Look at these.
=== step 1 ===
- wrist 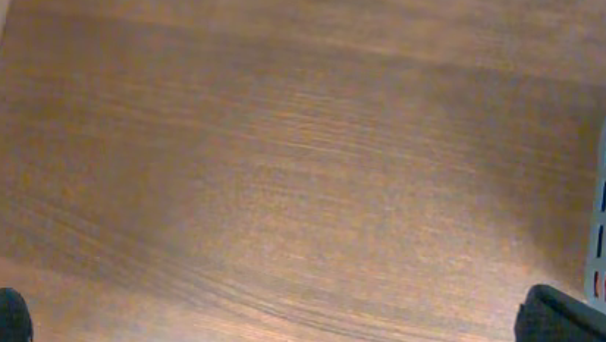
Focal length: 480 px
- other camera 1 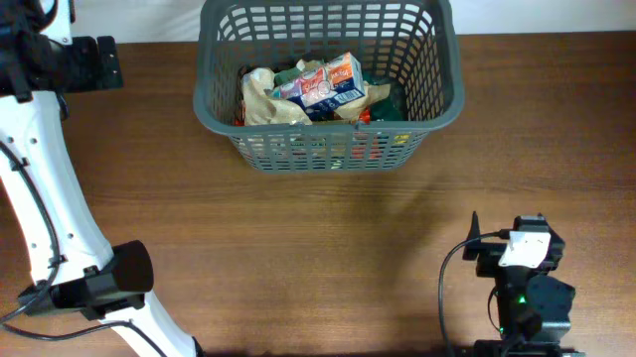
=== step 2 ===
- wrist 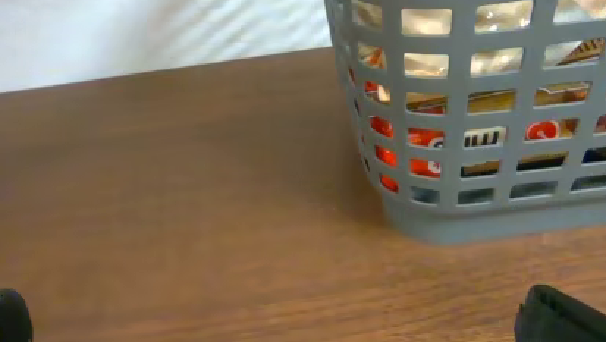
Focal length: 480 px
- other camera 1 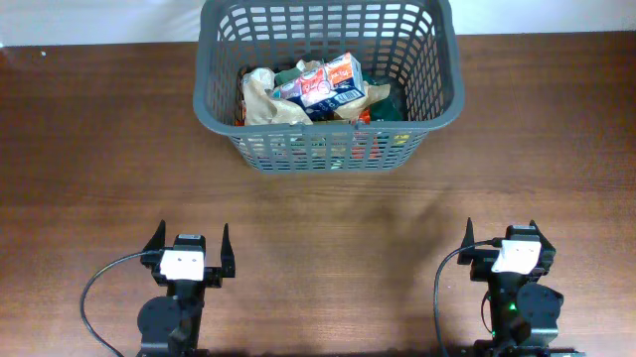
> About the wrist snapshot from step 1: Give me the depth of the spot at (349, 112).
The camera is 0.468 metres from the spot at (349, 112).
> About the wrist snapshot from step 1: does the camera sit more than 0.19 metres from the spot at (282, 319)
Yes.
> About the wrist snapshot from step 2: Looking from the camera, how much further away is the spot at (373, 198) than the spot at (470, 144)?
0.110 metres, approximately.
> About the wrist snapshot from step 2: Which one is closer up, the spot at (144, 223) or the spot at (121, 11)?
Going with the spot at (144, 223).
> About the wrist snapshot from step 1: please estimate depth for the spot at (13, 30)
The camera is 0.533 metres from the spot at (13, 30).
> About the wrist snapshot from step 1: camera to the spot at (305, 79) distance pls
Somewhere near 0.478 metres.
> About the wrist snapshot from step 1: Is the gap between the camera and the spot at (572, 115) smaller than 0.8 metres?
Yes.
